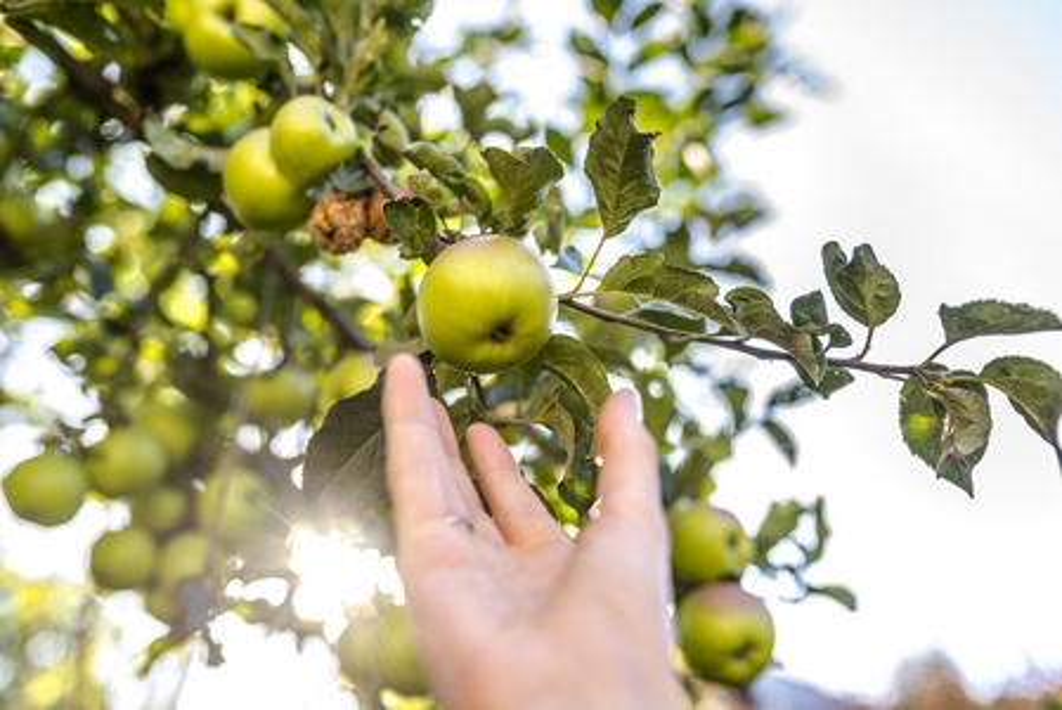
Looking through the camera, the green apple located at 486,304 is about 43.1 centimeters away.
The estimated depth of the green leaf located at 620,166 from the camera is 44.8 centimeters.
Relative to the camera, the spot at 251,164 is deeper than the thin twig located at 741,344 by 13.0 centimeters.
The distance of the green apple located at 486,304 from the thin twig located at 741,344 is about 12.5 centimeters.
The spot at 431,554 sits 35.7 centimeters from the camera.
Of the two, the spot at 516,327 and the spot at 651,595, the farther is the spot at 516,327.
